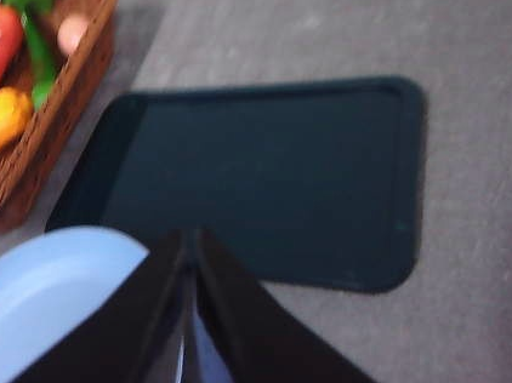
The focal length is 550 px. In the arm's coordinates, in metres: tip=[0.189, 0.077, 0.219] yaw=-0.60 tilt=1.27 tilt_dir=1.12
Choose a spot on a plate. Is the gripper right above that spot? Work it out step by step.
Plate: pixel (24, 306)
Where the gripper would land: below the image
Gap right in the image ~ -0.214 m
Gap up in the image ~ 0.134 m
Image right, in the arm's axes = (cos(yaw), sin(yaw)) = (cos(-0.60), sin(-0.60)) = (0.825, -0.565)
Image up, in the arm's axes = (-sin(yaw), cos(yaw)) = (0.565, 0.825)
Move = gap right * image right + gap up * image up = -0.214 * (0.825, -0.565) + 0.134 * (0.565, 0.825) = (-0.101, 0.231) m
New position = tip + move = (0.189, 0.077) + (-0.101, 0.231) = (0.088, 0.308) m
Distance to move = sqrt((-0.101)**2 + 0.231**2) = 0.252 m
Lined up (within 0.02 m)? 0.252 >= 0.02, so no
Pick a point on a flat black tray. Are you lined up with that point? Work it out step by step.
Flat black tray: pixel (268, 179)
Where the gripper would land: below the image
Gap right in the image ~ -0.024 m
Gap up in the image ~ 0.181 m
Image right, in the arm's axes = (cos(yaw), sin(yaw)) = (cos(-0.60), sin(-0.60)) = (0.825, -0.565)
Image up, in the arm's axes = (-sin(yaw), cos(yaw)) = (0.565, 0.825)
Move = gap right * image right + gap up * image up = -0.024 * (0.825, -0.565) + 0.181 * (0.565, 0.825) = (0.082, 0.163) m
New position = tip + move = (0.189, 0.077) + (0.082, 0.163) = (0.271, 0.240) m
Distance to move = sqrt(0.082**2 + 0.163**2) = 0.182 m
Lined up (within 0.02 m)? 0.182 >= 0.02, so no
